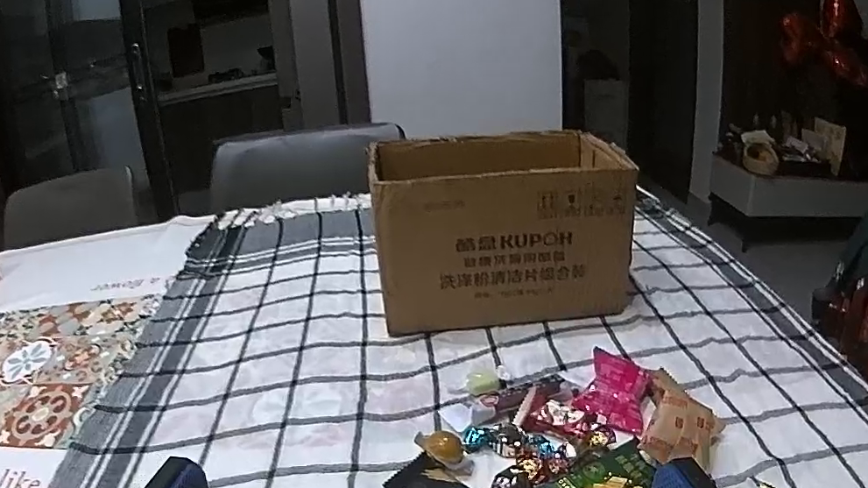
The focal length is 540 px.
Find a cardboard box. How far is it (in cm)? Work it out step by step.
Position in the image: (491, 229)
Edges: (377, 239), (633, 216)
Apparent size = √((633 − 377)² + (239 − 216)²) = 257 px
True size ≈ 22.5 cm
Distance = focal length × true size ÷ apparent size = 540 × 22.5 ÷ 257 = 47.3 cm
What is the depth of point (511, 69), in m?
1.495
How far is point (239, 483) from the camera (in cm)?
34.9
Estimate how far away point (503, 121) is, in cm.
157.5
